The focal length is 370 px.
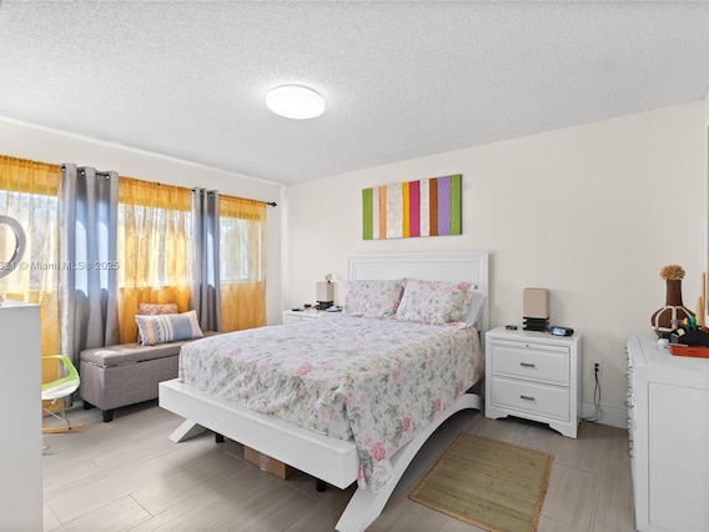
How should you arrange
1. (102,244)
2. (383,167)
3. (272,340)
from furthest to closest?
1. (383,167)
2. (102,244)
3. (272,340)

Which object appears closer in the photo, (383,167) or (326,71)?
(326,71)

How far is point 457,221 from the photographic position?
12.2 feet

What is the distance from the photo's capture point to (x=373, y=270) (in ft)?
14.0

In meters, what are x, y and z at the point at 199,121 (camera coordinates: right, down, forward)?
(-1.28, -1.19, 3.03)

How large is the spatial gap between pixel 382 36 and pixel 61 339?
11.8 feet

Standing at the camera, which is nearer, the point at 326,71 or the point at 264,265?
the point at 326,71

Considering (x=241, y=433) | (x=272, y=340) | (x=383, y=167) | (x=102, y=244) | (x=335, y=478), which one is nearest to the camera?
(x=335, y=478)

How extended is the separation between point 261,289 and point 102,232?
1.95 m

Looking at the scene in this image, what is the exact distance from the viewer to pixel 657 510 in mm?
1686

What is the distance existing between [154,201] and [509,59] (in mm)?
3545

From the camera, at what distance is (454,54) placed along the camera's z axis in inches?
81.7

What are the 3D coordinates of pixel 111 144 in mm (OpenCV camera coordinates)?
(-2362, -1185, 3596)

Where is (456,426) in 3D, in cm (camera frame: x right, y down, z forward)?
(82, 129, 294)

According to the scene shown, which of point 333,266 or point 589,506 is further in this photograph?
point 333,266

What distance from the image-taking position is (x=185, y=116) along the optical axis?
293 cm

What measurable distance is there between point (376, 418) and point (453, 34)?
2.03 meters

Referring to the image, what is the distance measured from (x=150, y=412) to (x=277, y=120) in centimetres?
276

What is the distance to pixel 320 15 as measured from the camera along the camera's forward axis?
1.78m

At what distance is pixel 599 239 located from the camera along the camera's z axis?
2.99 m

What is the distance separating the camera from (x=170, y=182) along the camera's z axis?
4116 mm

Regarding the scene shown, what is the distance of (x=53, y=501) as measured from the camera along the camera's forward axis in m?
2.01

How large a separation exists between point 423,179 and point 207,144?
2224 millimetres
